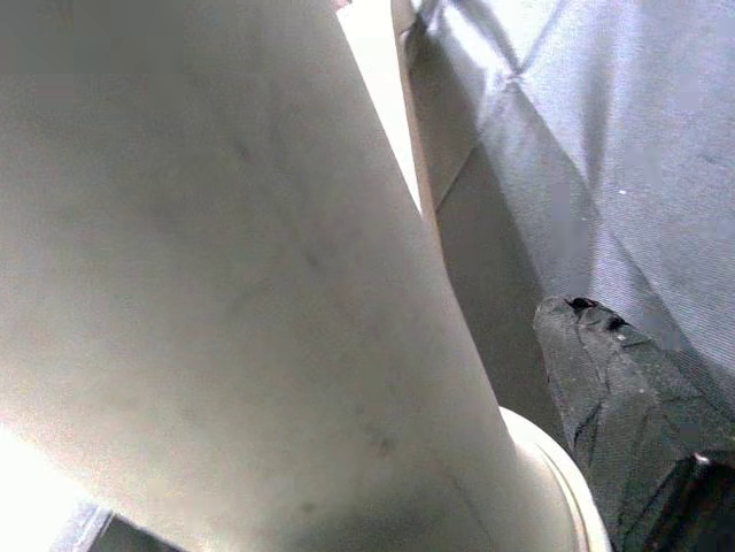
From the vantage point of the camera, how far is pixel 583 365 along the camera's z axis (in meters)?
0.079

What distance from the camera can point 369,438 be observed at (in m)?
0.067

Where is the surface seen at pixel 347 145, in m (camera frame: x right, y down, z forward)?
(-0.002, -0.015, 0.055)

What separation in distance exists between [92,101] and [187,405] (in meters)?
0.038

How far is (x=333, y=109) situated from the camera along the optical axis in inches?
2.03

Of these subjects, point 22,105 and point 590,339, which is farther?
point 590,339

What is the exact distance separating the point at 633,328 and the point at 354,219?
2.12 inches

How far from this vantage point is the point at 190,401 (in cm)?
6.0

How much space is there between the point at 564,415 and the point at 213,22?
0.080m

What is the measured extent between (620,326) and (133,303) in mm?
75

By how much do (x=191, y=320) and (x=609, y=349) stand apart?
2.50 inches

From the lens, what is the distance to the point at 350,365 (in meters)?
0.063

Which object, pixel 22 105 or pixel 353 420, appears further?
pixel 353 420

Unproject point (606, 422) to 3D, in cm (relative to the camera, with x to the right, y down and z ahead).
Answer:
(3.8, 2.4, 7.2)

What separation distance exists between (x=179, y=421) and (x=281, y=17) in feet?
0.167

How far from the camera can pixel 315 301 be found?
0.191ft

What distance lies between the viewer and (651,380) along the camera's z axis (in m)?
0.067

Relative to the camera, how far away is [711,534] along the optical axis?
5.7 centimetres

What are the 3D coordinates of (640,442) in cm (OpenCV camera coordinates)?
(3.9, 2.4, 6.6)

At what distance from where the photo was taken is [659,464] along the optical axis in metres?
0.062
